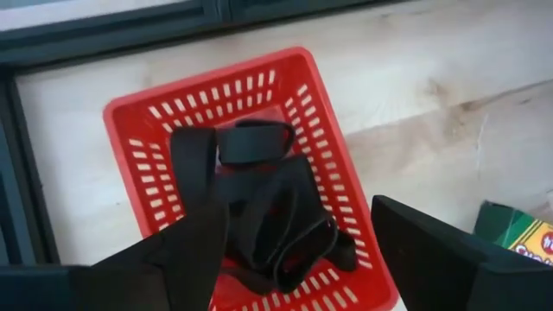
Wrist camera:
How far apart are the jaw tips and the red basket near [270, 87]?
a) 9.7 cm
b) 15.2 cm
a) 9.7 cm
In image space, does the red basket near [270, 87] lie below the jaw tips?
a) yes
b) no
b) no
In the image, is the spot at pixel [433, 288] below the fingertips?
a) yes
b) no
a) yes
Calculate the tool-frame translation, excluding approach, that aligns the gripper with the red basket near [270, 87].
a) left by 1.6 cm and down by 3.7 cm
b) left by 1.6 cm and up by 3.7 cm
b) left by 1.6 cm and up by 3.7 cm
